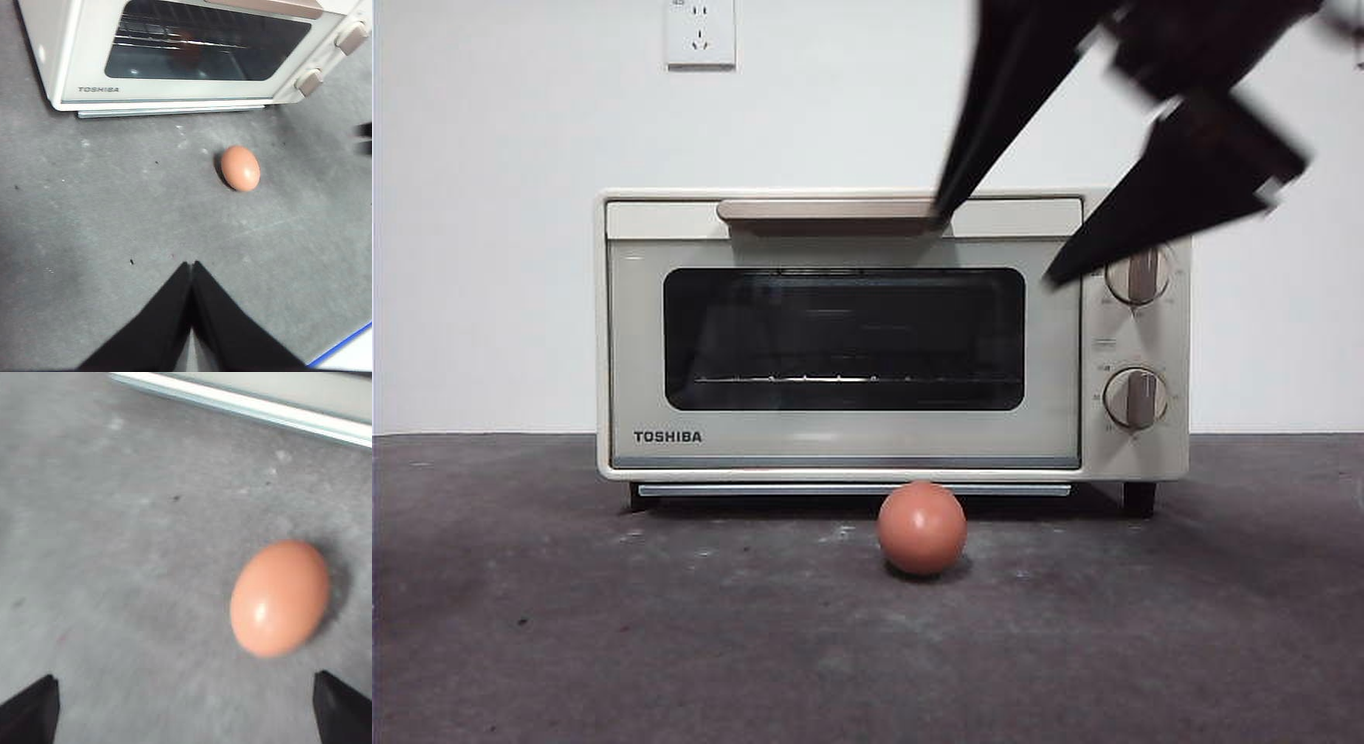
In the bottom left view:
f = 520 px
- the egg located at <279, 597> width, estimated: 4.5 cm.
